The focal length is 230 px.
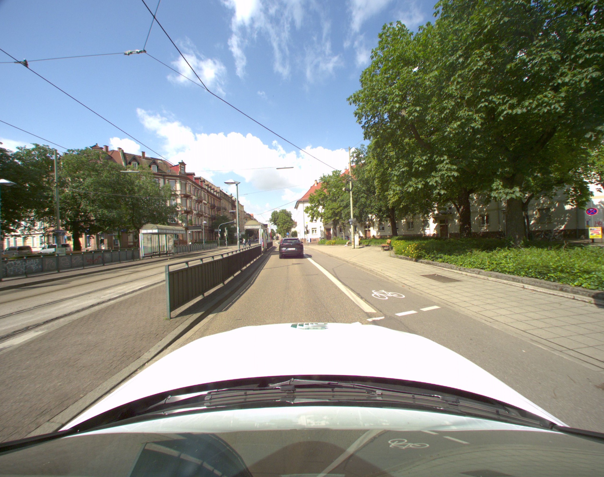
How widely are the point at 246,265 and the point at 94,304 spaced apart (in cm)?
608

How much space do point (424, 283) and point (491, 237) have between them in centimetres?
1111

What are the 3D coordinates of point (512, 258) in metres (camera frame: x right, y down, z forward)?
(6.18, 0.63, 6.77)

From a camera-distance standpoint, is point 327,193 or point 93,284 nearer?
point 93,284

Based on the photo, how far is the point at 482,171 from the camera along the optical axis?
7526mm

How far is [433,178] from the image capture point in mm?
8010

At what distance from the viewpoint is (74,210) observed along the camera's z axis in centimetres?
2300

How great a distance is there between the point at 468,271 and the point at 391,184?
4012 mm

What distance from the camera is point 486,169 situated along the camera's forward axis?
318 inches

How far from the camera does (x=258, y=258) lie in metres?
15.7

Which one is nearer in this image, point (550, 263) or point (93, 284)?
point (550, 263)

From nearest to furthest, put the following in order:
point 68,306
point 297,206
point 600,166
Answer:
point 68,306 < point 600,166 < point 297,206

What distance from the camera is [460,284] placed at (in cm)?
651

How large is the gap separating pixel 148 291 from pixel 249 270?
4306 millimetres

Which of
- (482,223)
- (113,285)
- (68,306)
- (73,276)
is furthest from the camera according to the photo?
(482,223)

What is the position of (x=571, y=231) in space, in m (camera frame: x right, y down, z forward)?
(27.01, -0.53, 22.99)

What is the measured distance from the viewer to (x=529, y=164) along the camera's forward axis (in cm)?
905

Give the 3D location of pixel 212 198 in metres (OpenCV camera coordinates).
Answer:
(-29.67, -12.12, 71.52)

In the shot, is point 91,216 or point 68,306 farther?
point 91,216

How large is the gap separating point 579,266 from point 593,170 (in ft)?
81.2

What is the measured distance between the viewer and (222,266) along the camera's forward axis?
6903mm

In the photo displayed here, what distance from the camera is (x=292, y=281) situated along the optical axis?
8.03 metres

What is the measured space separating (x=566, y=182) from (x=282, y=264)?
26465 millimetres
